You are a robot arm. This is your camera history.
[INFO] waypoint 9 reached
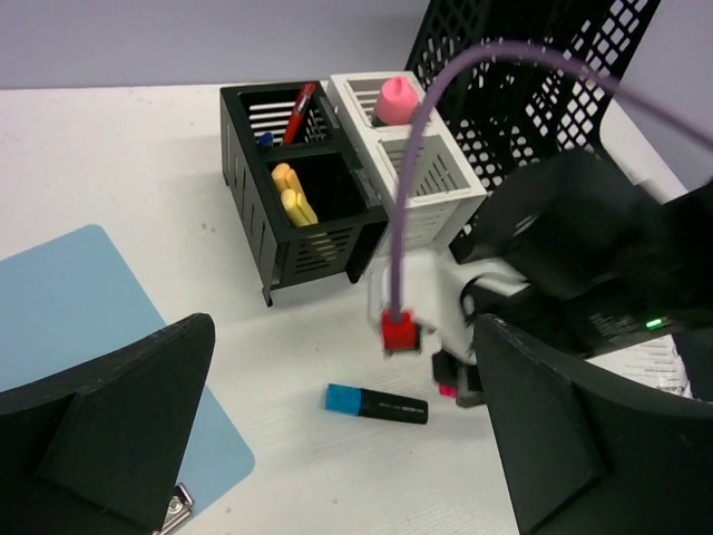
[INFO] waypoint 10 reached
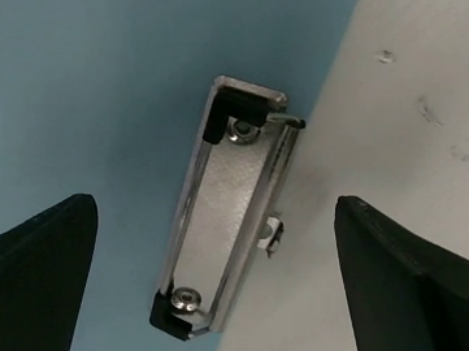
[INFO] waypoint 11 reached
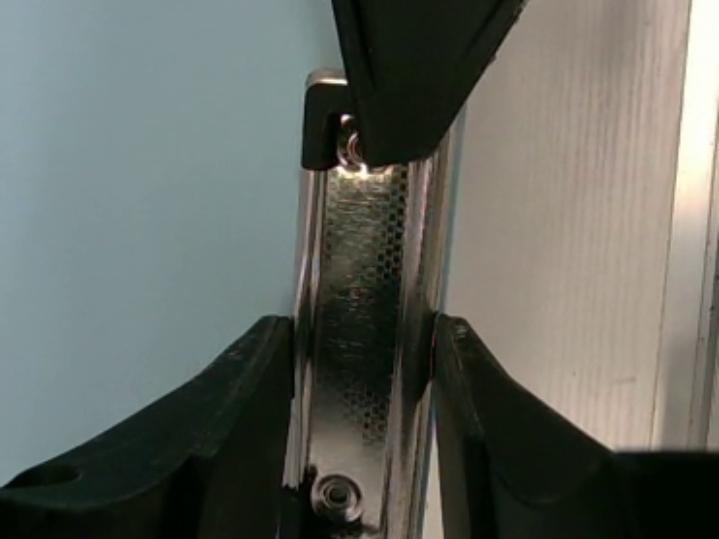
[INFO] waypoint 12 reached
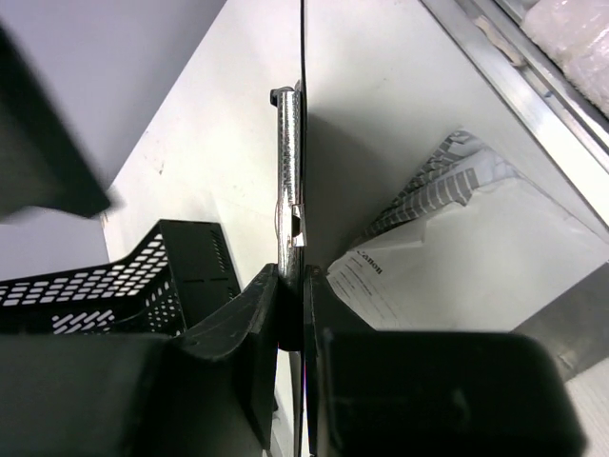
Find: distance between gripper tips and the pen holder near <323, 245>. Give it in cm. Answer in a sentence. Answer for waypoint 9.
Measured at the fingertips, my distance to the pen holder near <323, 245> is 26.5 cm.
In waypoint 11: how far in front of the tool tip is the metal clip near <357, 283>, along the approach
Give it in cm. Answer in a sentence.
The approach depth from the fingertips to the metal clip near <357, 283> is about 0.5 cm.
